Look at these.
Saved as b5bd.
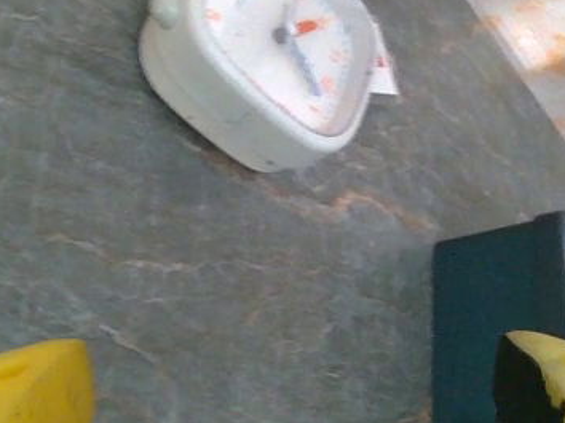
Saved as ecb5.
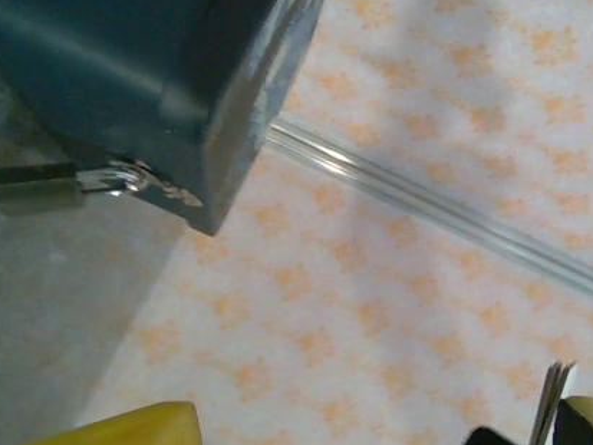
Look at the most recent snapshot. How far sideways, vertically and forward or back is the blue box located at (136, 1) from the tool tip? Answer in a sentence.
The fingertips need to go 6.8cm to the left, 5.8cm up and 9.4cm forward.
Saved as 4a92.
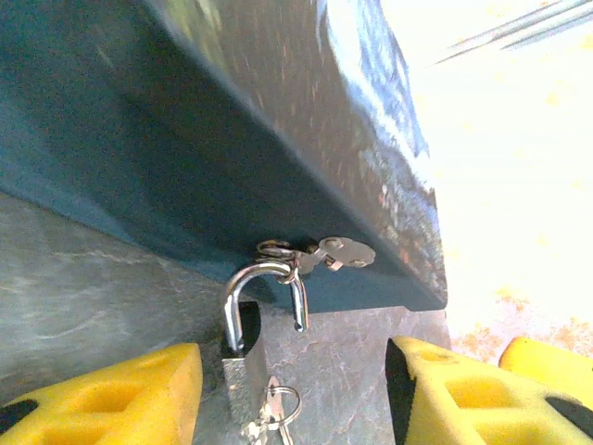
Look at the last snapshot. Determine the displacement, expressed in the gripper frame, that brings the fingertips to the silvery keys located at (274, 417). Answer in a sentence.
Shift 0.9cm to the left, 7.0cm down and 3.4cm forward.
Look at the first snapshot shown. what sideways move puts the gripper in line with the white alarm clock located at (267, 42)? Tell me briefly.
Probably 1.0cm to the left.
